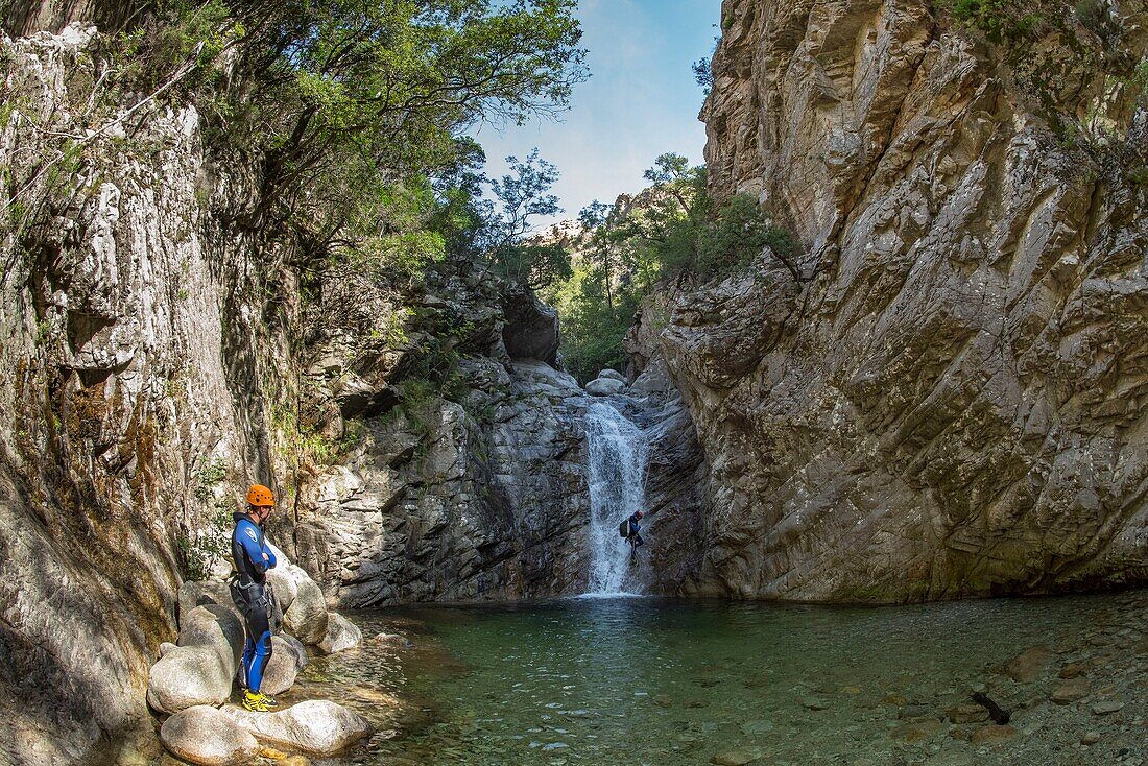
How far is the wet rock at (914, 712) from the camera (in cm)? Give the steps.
Edges: (898, 712), (927, 710)
Actual size ~ 30.7 cm
Apparent size = sqrt((927 - 898)**2 + (712 - 710)**2) = 29 px
Focal length ~ 690 px
Distance = focal length * actual size / apparent size = 690 * 30.7 / 29 = 730.4 cm
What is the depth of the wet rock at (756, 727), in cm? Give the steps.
Edges: (740, 729), (773, 725)
Actual size ~ 36.3 cm
Apparent size = sqrt((773 - 740)**2 + (729 - 725)**2) = 33 px
Distance = focal length * actual size / apparent size = 690 * 36.3 / 33 = 759.0 cm
